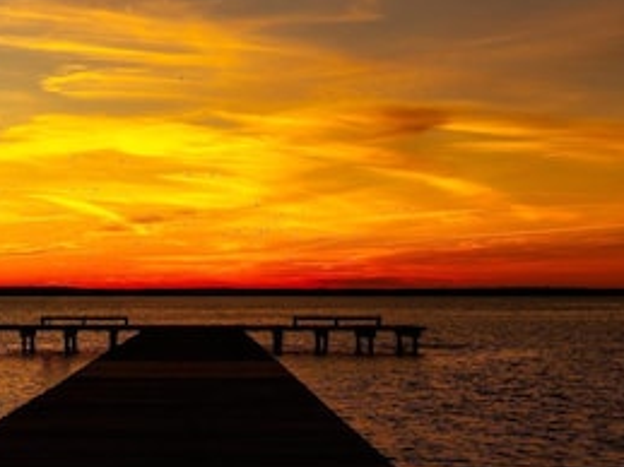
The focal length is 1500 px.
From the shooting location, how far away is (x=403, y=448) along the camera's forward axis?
29.8m

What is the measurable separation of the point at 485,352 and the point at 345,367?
1922 centimetres

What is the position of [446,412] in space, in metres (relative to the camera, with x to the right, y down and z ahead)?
(3.33, 4.48, 38.43)

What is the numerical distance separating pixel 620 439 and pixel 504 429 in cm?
256

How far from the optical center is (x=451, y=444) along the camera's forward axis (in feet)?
101

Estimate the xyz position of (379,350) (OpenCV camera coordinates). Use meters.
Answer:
(3.44, 6.05, 79.20)

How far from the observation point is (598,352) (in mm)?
81632

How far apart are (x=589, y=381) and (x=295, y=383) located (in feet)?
75.2

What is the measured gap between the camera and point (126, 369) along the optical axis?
3961cm

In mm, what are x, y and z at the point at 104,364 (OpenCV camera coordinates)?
(-5824, 3712, 42156)

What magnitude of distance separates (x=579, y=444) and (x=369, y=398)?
39.0 ft

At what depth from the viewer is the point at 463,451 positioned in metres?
29.5

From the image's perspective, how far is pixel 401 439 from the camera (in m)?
31.6

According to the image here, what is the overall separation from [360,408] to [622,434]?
25.3ft

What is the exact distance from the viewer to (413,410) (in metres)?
39.1

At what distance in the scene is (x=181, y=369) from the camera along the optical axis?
3965 cm

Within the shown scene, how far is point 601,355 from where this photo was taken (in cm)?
7836
